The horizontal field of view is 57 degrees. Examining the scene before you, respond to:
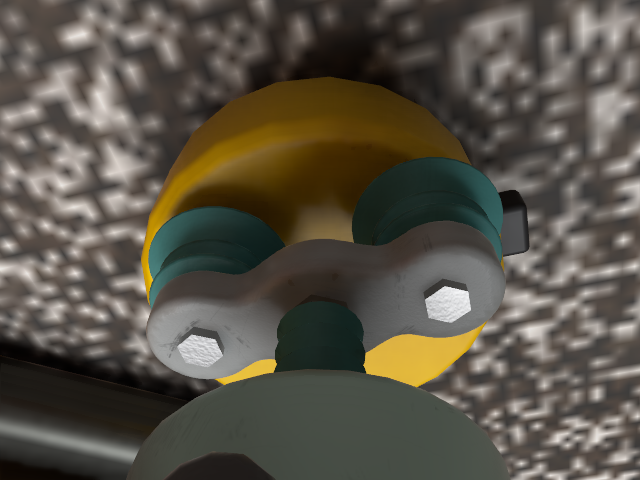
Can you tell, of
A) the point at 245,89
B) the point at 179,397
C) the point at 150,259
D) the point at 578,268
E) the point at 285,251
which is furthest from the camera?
the point at 179,397

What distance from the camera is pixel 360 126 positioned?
0.430ft

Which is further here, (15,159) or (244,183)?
(15,159)

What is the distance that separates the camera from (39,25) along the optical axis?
153 mm

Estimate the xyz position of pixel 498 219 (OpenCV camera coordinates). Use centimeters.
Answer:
(3.9, -0.4, 12.8)

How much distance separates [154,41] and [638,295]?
17.5cm

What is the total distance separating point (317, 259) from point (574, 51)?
0.326ft

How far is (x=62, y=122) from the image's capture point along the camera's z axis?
0.552ft

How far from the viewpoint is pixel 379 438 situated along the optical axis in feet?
0.200

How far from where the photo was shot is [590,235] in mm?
189

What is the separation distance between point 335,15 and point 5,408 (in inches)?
6.49

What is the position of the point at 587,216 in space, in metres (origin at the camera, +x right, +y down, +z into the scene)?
(0.084, -0.007, 0.185)

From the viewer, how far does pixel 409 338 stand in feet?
0.535

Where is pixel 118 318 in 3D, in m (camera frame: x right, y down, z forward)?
(-0.071, 0.028, 0.210)

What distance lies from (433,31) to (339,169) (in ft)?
0.163

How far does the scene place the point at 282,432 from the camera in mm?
61

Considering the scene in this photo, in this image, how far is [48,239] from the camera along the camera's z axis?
19.1 centimetres

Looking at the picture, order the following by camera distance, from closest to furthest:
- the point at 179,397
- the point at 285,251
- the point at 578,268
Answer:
the point at 285,251
the point at 578,268
the point at 179,397

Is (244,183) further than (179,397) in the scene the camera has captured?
No

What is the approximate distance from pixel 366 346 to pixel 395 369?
0.186 feet

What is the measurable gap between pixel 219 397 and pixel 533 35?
131mm

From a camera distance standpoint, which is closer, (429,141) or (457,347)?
(429,141)

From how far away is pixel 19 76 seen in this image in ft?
0.528
